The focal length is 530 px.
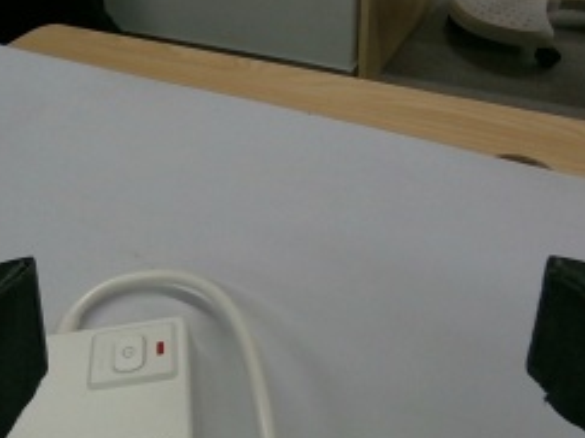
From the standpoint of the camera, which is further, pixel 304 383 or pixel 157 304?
pixel 157 304

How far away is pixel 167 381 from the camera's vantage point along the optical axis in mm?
209

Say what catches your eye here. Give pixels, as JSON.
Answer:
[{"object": "cord", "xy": [251, 350]}]

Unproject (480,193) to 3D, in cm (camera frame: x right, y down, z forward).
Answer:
(11.0, -1.5, 32.4)

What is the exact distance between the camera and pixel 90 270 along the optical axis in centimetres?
28.9

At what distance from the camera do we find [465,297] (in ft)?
0.881

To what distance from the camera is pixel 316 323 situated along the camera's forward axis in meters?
0.259

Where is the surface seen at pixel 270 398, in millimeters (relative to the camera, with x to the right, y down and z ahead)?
(-10, 80, 230)

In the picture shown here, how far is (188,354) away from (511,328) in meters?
0.151

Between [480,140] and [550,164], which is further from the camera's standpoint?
[480,140]

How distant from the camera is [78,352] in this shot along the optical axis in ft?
0.724

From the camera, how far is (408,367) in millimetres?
241

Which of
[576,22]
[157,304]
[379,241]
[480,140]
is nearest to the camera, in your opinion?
[157,304]

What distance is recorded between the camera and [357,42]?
1.434m

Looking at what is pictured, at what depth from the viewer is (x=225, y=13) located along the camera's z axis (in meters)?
1.484

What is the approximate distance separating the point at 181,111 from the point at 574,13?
1782mm

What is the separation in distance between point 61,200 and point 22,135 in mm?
100

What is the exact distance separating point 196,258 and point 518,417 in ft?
0.572
